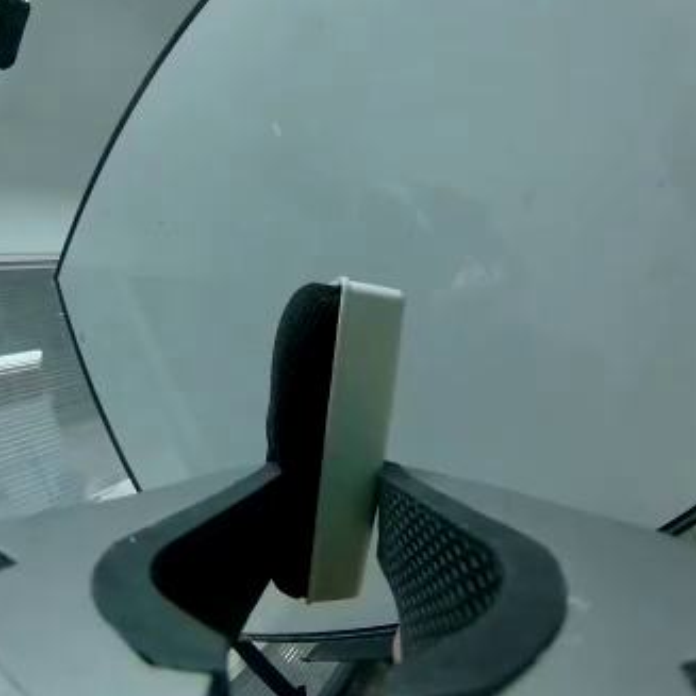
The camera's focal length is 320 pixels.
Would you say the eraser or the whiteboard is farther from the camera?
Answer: the whiteboard
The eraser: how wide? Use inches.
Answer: 1.4 inches
